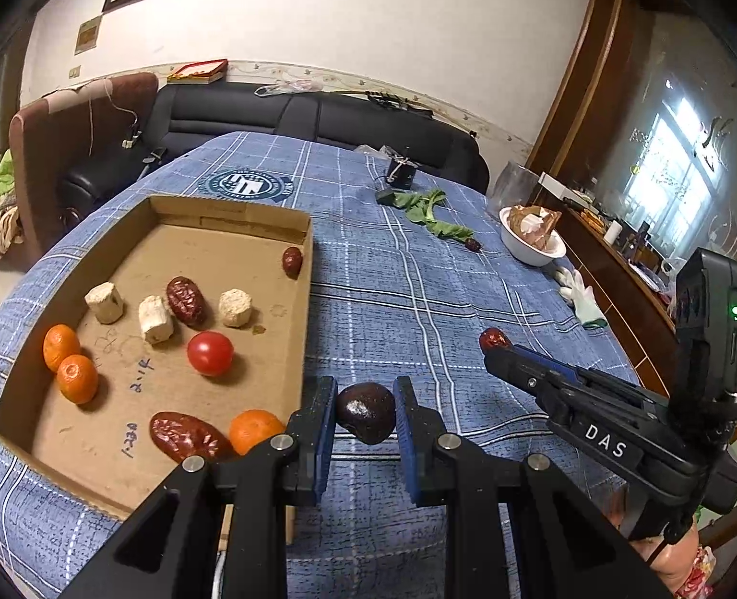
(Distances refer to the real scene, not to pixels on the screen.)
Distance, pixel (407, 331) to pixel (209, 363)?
Around 17.3 centimeters.
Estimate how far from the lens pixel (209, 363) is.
About 16.4 centimeters.
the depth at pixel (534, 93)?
Approximately 119.3 centimeters.
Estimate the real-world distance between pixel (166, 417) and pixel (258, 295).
Estimated: 14.2 centimeters.
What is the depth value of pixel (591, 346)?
The camera is 34.8 centimeters from pixel (591, 346).
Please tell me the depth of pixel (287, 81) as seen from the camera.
Approximately 115.8 centimeters.
